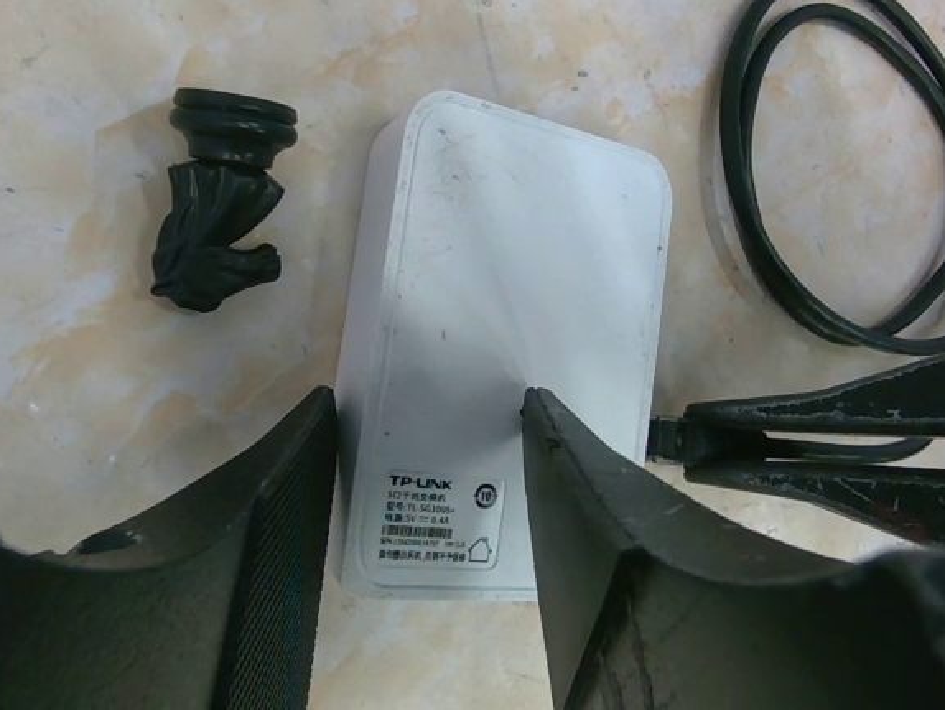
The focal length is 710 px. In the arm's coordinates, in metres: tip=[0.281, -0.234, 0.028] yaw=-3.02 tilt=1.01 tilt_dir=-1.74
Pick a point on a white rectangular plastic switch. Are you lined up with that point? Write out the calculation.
White rectangular plastic switch: pixel (509, 266)
Spot straight below the gripper: (431, 407)
Gap right in the picture ≈ 0.015 m
Gap up in the picture ≈ 0.029 m
Picture right, in the arm's axes = (cos(yaw), sin(yaw)) = (cos(-3.02), sin(-3.02)) = (-0.993, -0.121)
Picture up, in the arm's axes = (-sin(yaw), cos(yaw)) = (0.121, -0.993)
Move = gap right · picture right + gap up · picture up = 0.015 · (-0.993, -0.121) + 0.029 · (0.121, -0.993) = (-0.011, -0.031) m
New position = tip + move = (0.281, -0.234) + (-0.011, -0.031) = (0.270, -0.265) m
Distance to move = √((-0.011)² + (-0.031)²) = 0.033 m
Lined up (within 0.02 m)? 0.033 ≥ 0.02, so no
